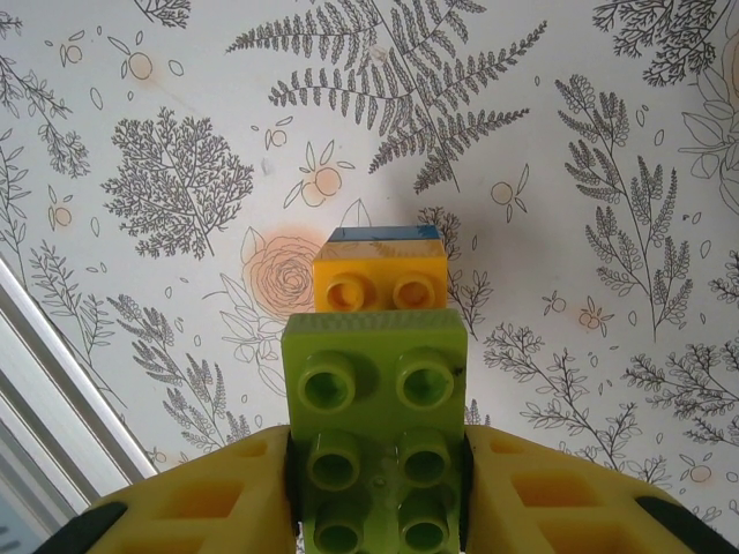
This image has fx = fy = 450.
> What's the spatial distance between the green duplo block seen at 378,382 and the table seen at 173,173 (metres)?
~0.140 metres
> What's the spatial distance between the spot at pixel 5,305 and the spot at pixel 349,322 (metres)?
~0.204 metres
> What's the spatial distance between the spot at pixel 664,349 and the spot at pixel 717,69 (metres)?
~0.106 metres
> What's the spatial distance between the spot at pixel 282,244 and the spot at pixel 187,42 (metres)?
~0.082 metres
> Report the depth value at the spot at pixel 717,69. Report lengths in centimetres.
~15.3 centimetres
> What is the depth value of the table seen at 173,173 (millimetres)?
~179 millimetres
